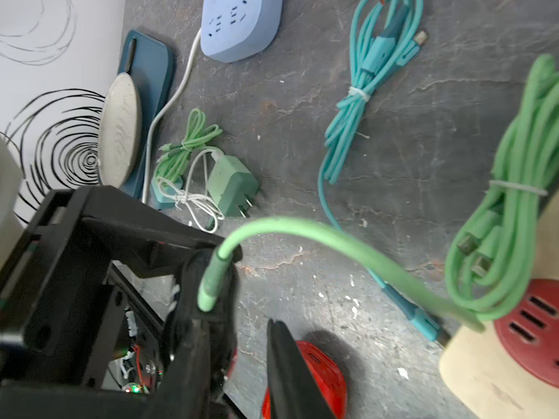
I'm trying to aim at the beige power strip at [502, 393] — tell me the sideways and up/down shift.
a) right by 0.110 metres / up by 0.043 metres b) right by 0.110 metres / down by 0.043 metres c) left by 0.110 metres / down by 0.043 metres d) left by 0.110 metres / up by 0.043 metres
b) right by 0.110 metres / down by 0.043 metres
